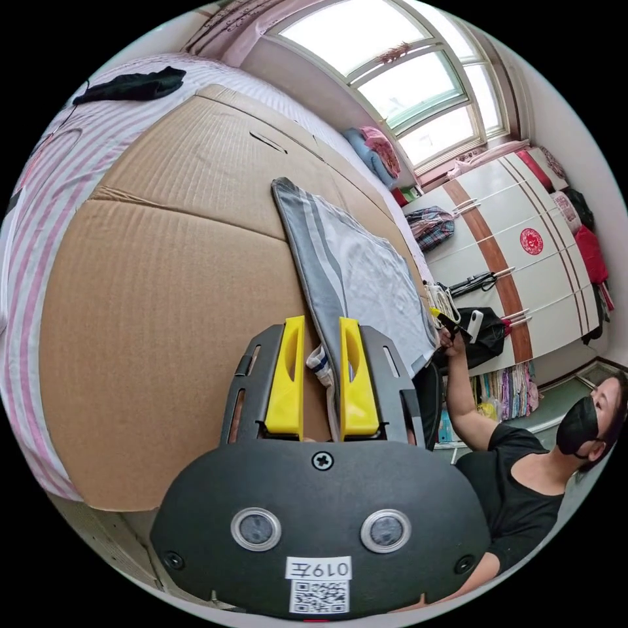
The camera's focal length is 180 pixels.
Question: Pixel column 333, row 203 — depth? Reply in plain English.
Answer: The z-distance from the camera to pixel column 333, row 203 is 421 millimetres.

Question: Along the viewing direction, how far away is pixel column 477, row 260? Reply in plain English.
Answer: Seen from the camera, pixel column 477, row 260 lies at a depth of 1632 millimetres.

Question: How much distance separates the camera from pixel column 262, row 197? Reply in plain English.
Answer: Pixel column 262, row 197 appears at a camera distance of 224 millimetres.

